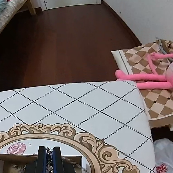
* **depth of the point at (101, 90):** 35.4 centimetres
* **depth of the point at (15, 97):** 34.7 centimetres
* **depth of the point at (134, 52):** 77.6 centimetres
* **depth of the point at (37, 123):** 29.8 centimetres
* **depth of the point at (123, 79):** 66.7 centimetres
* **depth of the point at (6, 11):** 95.9 centimetres
